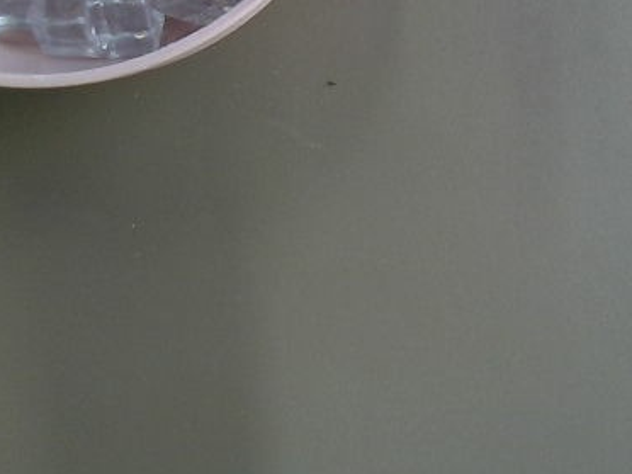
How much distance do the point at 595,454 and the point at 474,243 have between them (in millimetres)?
101

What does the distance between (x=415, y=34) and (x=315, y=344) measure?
0.438ft

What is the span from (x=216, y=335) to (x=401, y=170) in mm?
102

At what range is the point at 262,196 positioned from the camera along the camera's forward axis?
32.4 cm

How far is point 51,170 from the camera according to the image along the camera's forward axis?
1.081ft

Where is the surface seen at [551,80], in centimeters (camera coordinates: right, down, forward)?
(9.6, -6.4, 31.2)

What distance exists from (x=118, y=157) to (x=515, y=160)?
16.3 cm

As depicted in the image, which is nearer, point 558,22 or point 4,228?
point 558,22

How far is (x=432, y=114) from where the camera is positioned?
1.038 feet

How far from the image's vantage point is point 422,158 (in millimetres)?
318

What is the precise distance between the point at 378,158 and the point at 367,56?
4.2cm

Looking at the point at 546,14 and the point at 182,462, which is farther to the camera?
the point at 182,462

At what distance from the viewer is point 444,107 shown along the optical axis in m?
0.32

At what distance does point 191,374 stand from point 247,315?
34 millimetres

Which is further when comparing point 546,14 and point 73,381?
point 73,381

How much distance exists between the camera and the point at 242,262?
1.073ft

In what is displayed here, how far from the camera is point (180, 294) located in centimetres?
33.0

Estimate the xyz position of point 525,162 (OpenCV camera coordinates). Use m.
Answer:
(0.086, -0.030, 0.315)

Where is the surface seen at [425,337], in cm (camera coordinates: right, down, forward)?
(4.5, 4.1, 32.4)

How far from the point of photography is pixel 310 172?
0.32m

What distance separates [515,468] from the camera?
0.33m
